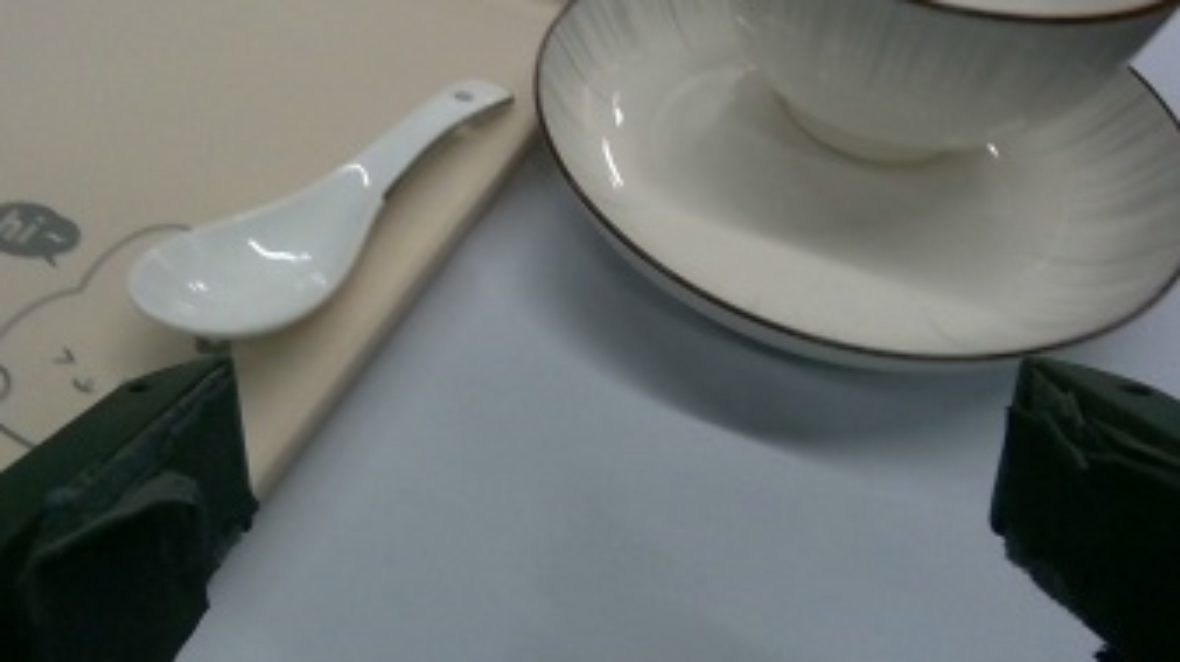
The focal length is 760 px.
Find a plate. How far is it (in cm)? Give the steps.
Location: (982, 257)
Endpoints: (538, 81), (1174, 277)
Apparent span = √((1174 − 538)² + (277 − 81)²) = 666 px
Physical span ≈ 16.8 cm
Distance from the camera = focal length × physical span / apparent span = 760 × 16.8 / 666 = 19.2 cm
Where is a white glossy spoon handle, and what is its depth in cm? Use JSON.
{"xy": [474, 96], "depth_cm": 24.1}
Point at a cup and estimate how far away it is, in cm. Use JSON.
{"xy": [936, 29], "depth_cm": 16.7}
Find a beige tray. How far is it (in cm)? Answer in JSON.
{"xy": [96, 78], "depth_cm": 25.9}
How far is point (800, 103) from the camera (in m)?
0.21
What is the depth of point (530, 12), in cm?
28.7
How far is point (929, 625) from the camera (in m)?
0.16
